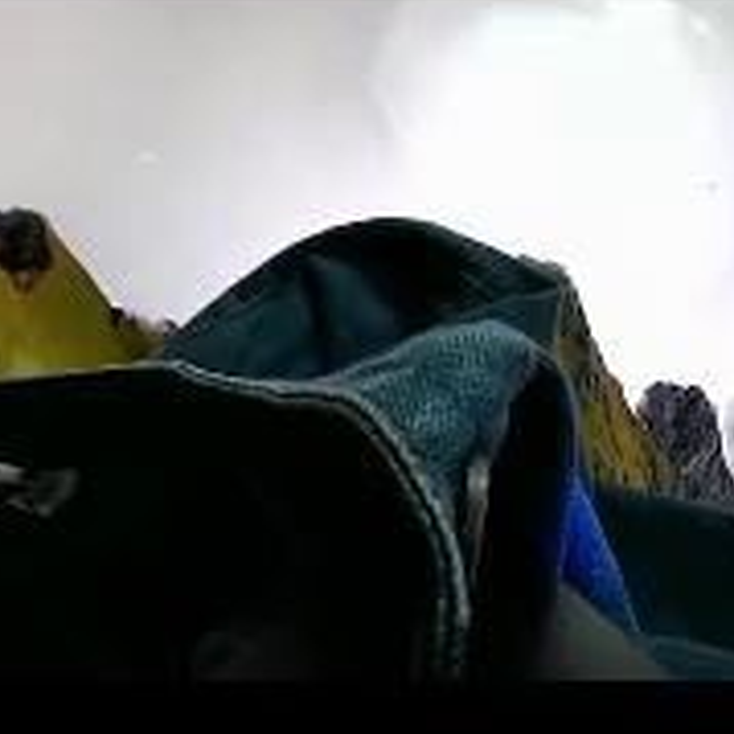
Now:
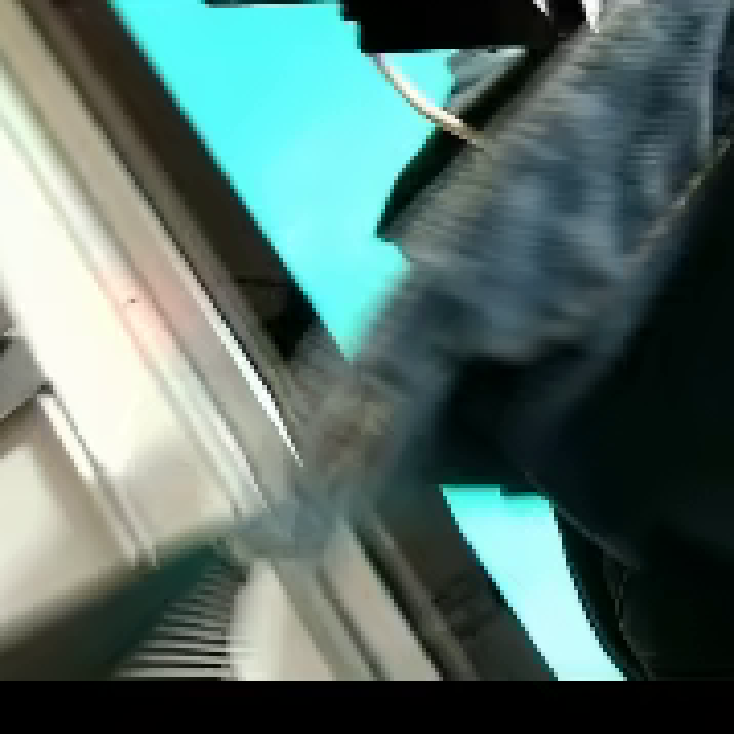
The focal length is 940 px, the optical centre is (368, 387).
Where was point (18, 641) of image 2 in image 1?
on the gripper
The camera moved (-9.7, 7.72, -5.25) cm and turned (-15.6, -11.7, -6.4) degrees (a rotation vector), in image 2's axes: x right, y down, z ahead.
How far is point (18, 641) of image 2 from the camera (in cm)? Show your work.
Match in image 1: it moves with the camera, so can't triangulate
Depth ≈ 11.1 cm
